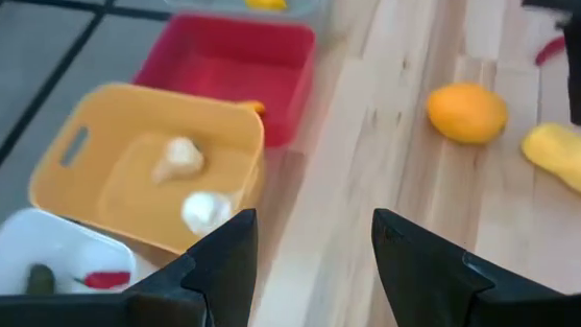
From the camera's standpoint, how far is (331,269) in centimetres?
31.9

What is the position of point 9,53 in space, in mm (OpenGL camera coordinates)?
(-1528, 596, -1796)

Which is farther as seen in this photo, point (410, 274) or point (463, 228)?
point (463, 228)

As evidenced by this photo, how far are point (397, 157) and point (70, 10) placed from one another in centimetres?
223.1

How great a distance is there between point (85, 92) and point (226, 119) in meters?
1.586

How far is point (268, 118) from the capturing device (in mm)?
403

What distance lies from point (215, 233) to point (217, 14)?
0.366 metres

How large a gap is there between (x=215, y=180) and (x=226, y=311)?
30.9 cm

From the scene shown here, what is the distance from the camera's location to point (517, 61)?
1.306 ft

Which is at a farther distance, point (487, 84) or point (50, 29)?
point (50, 29)

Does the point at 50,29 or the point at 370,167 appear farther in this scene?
the point at 50,29

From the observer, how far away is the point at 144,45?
1.681 m

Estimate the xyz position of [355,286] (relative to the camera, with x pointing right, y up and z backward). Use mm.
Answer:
(59, -113, -310)

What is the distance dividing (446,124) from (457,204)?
7.9cm

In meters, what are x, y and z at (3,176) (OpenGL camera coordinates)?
(-1.250, -0.054, -1.430)

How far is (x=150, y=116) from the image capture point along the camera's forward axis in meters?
0.374

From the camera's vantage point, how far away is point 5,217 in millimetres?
1337

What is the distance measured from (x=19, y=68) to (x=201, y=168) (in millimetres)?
1959

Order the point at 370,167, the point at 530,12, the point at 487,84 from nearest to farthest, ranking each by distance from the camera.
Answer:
the point at 370,167 < the point at 487,84 < the point at 530,12

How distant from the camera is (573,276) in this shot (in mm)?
293

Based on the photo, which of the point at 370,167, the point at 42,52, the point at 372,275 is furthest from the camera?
the point at 42,52

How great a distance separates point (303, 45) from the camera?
38.9cm

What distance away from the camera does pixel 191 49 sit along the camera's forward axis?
0.442m
